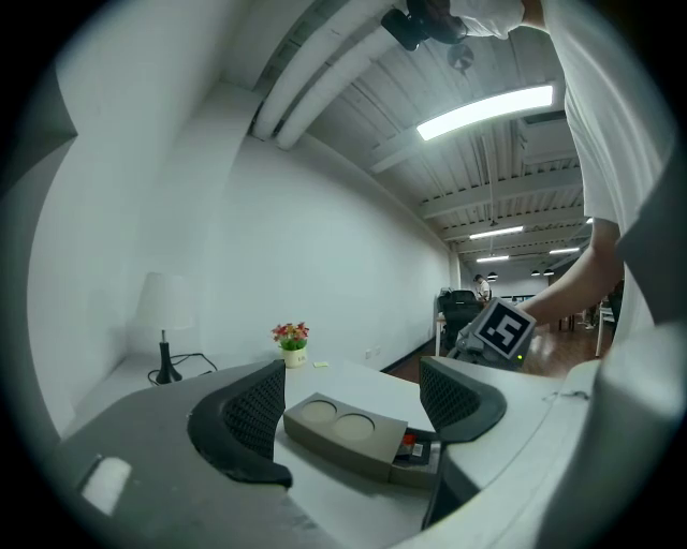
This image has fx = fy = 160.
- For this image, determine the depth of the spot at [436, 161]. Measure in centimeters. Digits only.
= 180.2
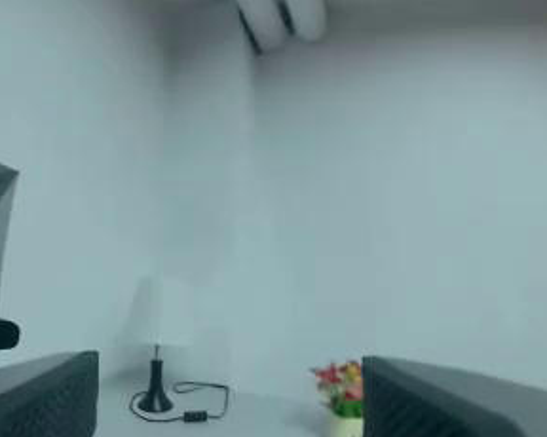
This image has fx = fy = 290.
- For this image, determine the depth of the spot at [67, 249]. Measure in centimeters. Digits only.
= 70.5
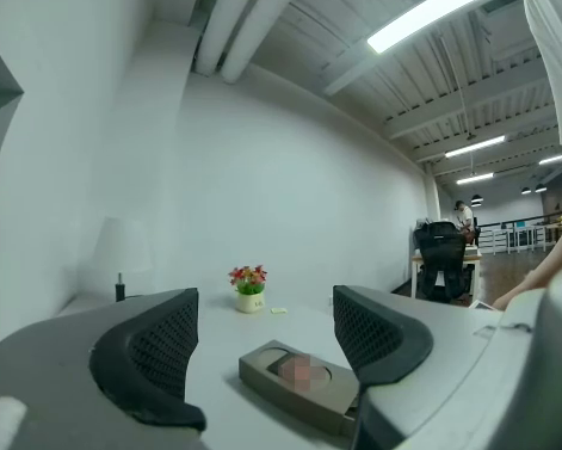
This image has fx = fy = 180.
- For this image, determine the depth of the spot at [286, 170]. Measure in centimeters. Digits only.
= 152.2
